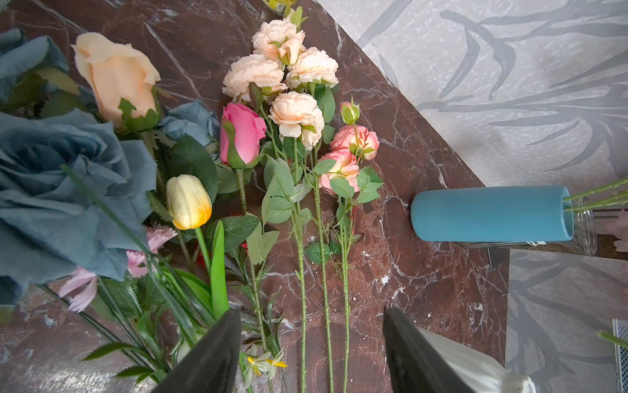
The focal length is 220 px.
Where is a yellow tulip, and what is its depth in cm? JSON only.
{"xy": [188, 198], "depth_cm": 18.1}
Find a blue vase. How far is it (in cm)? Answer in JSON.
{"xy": [487, 213], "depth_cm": 34.8}
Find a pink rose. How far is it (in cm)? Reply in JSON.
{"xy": [354, 138], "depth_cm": 33.4}
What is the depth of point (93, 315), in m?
0.20
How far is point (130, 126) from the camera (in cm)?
16.7
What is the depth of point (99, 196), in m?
0.13
